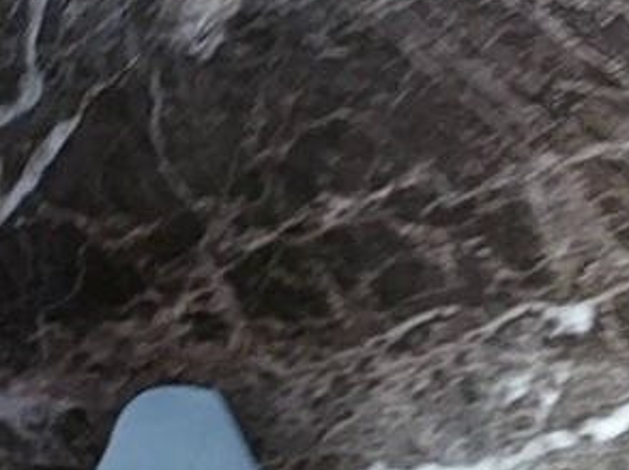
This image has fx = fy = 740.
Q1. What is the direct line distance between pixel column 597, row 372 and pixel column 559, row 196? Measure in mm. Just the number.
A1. 38

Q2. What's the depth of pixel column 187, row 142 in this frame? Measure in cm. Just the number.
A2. 13.4

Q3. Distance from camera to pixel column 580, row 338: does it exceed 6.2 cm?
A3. yes

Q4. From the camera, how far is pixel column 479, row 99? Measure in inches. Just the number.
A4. 5.8

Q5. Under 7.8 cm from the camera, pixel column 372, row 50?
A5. no

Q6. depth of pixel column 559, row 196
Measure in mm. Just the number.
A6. 149

